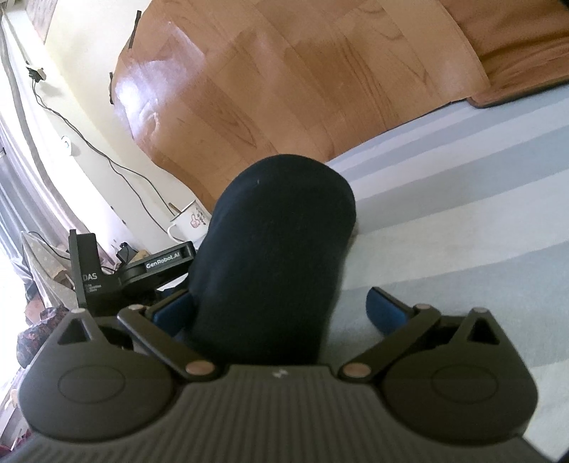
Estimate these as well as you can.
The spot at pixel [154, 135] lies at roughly 54.6 centimetres from the camera.
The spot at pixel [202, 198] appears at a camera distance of 67.0 centimetres.
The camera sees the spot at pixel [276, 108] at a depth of 41.2 centimetres.
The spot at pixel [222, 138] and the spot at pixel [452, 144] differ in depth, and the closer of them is the spot at pixel [452, 144].
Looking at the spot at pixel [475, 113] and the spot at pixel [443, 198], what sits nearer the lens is the spot at pixel [443, 198].
